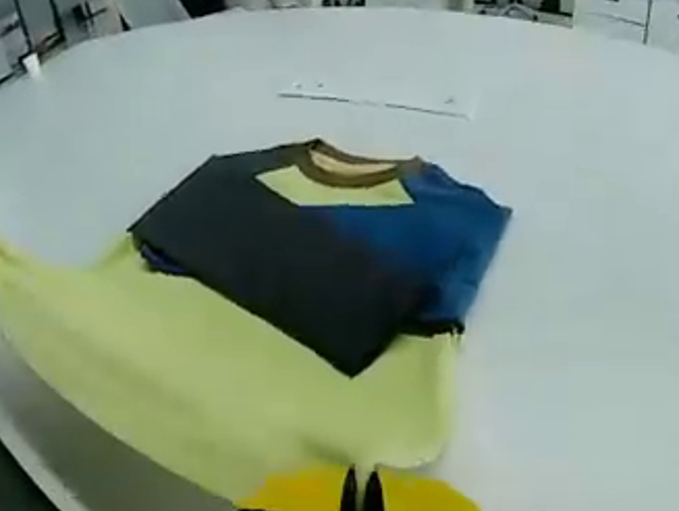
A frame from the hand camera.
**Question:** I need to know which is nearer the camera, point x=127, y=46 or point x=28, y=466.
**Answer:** Point x=28, y=466, I think.

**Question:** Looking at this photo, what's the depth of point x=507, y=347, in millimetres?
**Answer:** It's about 277 mm away.

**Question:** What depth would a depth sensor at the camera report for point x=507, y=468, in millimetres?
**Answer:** Approximately 217 mm.

